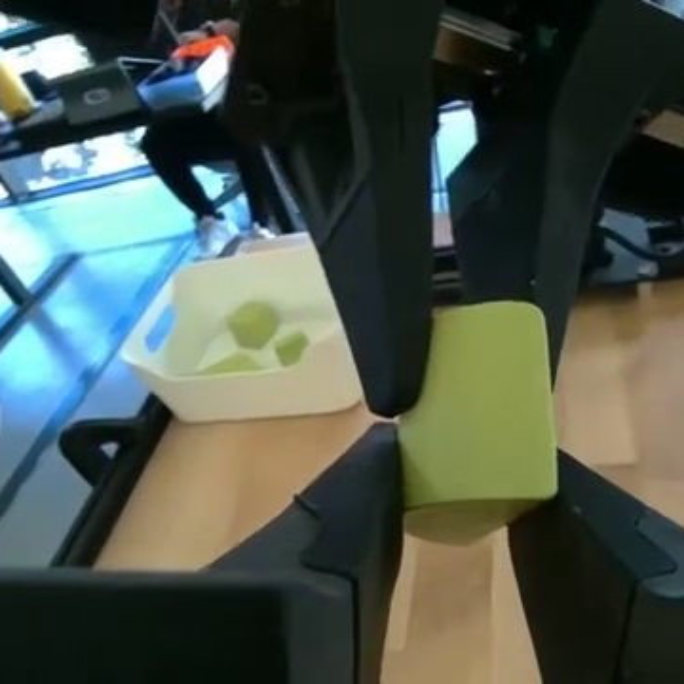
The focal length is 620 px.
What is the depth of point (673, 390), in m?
0.46
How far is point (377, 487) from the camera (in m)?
0.08
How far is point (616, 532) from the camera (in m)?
0.07
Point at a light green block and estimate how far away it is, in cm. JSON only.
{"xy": [477, 428], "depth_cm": 9.1}
